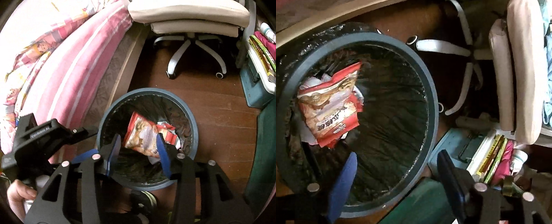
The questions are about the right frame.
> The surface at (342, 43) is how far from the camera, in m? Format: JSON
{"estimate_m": 0.168}
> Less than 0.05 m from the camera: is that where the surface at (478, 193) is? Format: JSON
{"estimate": false}
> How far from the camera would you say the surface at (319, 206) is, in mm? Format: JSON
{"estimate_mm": 64}
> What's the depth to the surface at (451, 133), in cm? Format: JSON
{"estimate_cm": 91.6}
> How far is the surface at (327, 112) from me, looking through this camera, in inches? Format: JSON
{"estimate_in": 12.8}
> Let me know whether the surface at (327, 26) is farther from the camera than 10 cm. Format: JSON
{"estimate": true}
